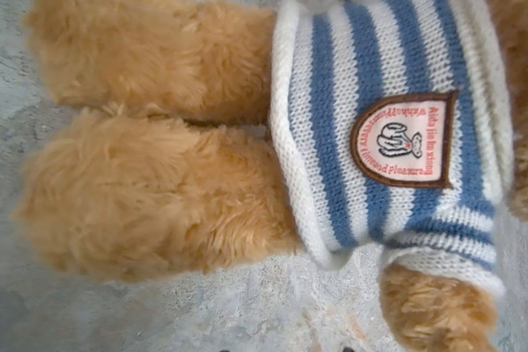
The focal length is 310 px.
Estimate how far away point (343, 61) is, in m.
0.11
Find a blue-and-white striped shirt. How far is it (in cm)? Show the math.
Pixel: (376, 108)
Edges: (272, 85), (506, 95)
Size in the image = √((506 - 272)² + (95 - 85)²) = 234 px
True size ≈ 7.7 cm
Distance from the camera = focal length × true size / size in the image = 310 × 7.7 / 234 = 10.2 cm
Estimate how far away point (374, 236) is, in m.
0.12
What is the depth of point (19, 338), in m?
0.13
